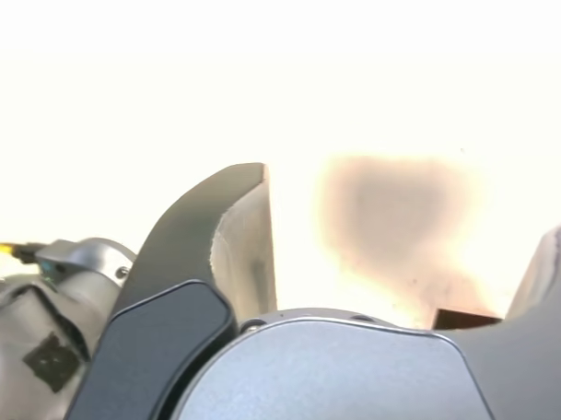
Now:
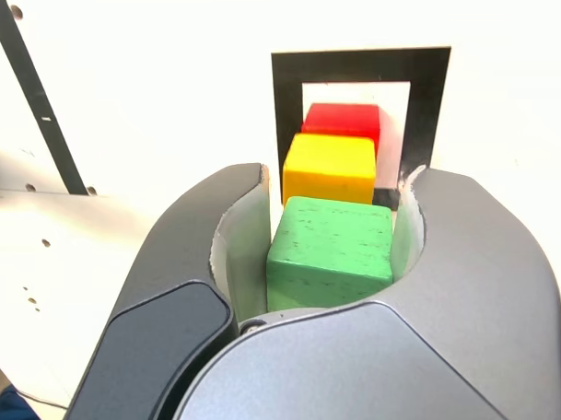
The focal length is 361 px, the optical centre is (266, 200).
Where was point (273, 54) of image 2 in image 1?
[438, 311]
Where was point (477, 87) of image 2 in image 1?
out of view
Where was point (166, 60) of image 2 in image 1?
[352, 298]
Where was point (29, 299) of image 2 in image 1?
out of view
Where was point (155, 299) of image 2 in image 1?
on the gripper
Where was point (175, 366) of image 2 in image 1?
on the gripper
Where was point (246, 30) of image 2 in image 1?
[422, 294]
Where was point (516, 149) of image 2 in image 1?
out of view
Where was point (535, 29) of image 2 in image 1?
out of view
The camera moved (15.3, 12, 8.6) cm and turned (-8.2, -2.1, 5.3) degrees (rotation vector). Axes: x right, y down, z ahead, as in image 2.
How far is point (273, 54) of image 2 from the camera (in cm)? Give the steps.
Same point in image 1: (438, 311)
Lens distortion: small
Corrected for the turn = (438, 311) rotated by (8.2, 2.1, -5.3) degrees = (456, 242)
Shift in y = 242 - 54 = 188 px
Pixels from centre = 242 - 200 = 42 px
Depth = (focal length * move down - pixels from centre * move ahead) / shift = (361 * 12 - 42 * 8.6) / 188 = (4332 - 361.2) / 188 = 3970.8 / 188 = 21.1 cm
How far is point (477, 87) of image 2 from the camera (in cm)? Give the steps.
Same point in image 1: out of view, so can't triangulate
Depth ≈ 19.4 cm
